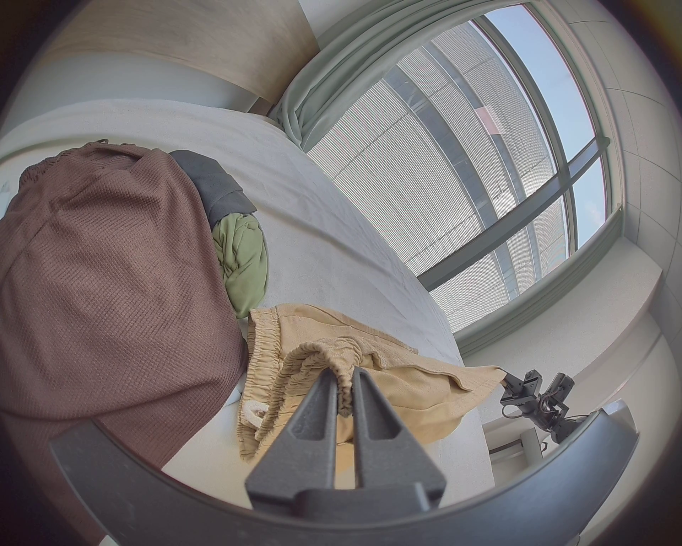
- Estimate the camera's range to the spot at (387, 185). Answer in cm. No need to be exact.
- I'd estimate 110 centimetres.
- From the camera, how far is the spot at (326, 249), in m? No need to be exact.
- 0.44 metres from the camera.
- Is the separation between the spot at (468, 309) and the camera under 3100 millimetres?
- Yes
